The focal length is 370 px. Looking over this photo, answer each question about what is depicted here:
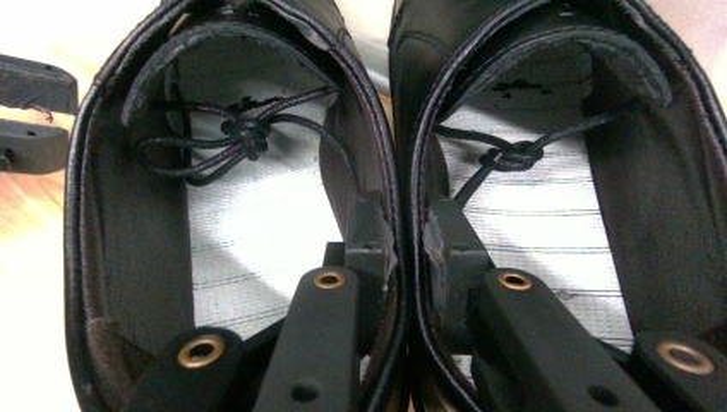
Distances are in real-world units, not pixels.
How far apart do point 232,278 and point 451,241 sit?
5.45 inches

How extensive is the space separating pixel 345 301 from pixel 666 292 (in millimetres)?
146

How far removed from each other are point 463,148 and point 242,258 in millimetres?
129

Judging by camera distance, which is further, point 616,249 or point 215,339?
point 616,249

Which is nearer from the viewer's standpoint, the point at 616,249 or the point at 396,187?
the point at 396,187

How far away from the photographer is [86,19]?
0.265 metres

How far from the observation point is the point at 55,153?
0.521 feet

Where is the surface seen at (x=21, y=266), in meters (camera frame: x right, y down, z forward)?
(-0.193, 0.035, 0.209)

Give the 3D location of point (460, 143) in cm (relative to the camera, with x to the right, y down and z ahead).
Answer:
(5.2, -3.3, 19.8)

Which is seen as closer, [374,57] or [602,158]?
[602,158]

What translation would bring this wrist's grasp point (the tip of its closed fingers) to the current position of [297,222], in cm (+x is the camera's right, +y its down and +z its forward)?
(-4.3, 0.2, 8.5)

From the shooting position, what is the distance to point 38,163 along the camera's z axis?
157 millimetres

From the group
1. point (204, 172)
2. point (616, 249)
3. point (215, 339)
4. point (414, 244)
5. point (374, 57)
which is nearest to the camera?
point (215, 339)

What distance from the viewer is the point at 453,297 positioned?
8.0 centimetres

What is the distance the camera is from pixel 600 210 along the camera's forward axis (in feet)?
0.610

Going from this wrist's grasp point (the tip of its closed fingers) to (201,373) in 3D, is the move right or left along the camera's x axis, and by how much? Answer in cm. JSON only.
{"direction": "left", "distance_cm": 3.3}

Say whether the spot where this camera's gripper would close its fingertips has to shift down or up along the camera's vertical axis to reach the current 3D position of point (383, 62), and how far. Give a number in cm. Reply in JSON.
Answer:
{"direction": "up", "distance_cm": 9.6}

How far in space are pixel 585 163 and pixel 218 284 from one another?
0.200 m

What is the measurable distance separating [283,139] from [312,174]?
27 mm

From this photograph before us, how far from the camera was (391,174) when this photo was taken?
0.348 ft

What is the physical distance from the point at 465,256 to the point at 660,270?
123mm

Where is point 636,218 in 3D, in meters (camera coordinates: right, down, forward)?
(0.124, 0.006, 0.167)

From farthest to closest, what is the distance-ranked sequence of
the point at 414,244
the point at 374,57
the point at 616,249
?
the point at 374,57, the point at 616,249, the point at 414,244

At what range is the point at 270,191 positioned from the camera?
203 mm

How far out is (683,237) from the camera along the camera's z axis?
0.133m

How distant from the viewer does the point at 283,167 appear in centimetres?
20.7

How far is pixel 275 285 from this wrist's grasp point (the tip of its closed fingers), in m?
0.097
